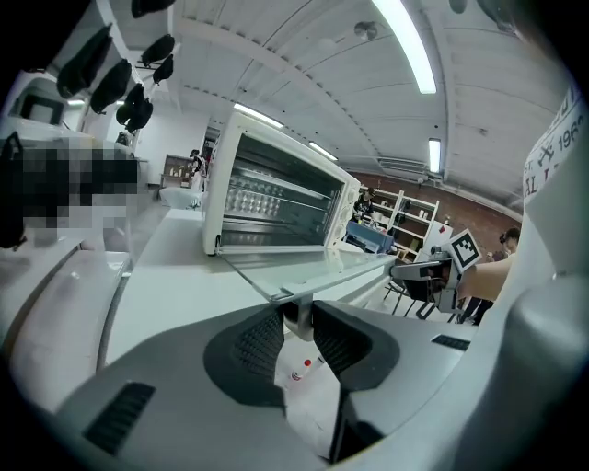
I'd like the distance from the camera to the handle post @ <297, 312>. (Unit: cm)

10 centimeters.

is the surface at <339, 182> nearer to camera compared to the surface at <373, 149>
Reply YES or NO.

YES.

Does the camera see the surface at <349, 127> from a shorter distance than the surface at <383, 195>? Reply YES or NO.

YES.

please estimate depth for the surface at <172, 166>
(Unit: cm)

295 centimeters.

